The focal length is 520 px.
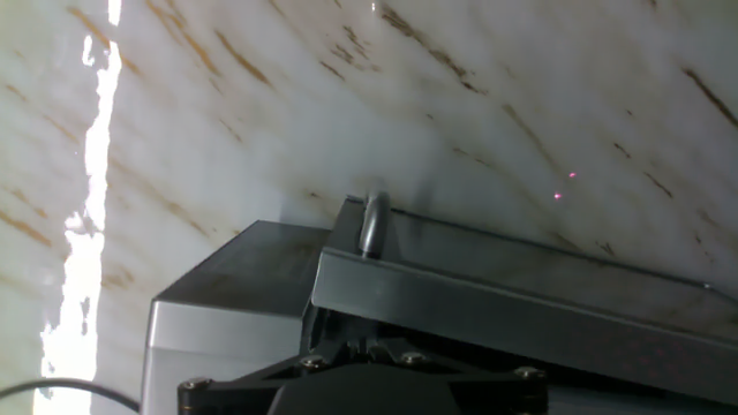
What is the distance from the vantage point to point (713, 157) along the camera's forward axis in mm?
519

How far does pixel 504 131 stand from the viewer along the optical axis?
0.515m

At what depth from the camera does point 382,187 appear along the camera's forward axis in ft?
1.716

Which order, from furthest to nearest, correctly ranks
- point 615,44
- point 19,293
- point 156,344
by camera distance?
point 19,293 > point 615,44 > point 156,344

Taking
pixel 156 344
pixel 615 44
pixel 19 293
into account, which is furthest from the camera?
pixel 19 293

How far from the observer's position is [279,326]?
0.273m

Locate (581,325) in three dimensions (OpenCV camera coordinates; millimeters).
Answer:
(87, 51, 218)

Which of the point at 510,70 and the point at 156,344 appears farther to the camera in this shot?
the point at 510,70

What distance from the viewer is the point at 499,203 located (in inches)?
20.69

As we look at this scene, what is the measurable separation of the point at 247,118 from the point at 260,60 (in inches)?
2.24

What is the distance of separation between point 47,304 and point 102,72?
245mm

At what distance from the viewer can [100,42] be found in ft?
1.652

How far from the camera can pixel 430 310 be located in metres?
0.218

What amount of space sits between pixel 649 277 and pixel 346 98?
327mm

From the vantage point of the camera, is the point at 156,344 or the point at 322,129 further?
the point at 322,129

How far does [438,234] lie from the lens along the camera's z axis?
42.6 centimetres

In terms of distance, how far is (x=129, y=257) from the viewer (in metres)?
0.533

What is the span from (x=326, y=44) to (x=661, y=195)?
0.364m

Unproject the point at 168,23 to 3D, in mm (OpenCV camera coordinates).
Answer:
(-195, -171, 501)

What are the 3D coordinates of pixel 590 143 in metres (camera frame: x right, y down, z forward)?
(0.216, -0.059, 0.517)

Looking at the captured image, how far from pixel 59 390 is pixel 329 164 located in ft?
1.226

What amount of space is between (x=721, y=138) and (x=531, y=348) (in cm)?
42.6
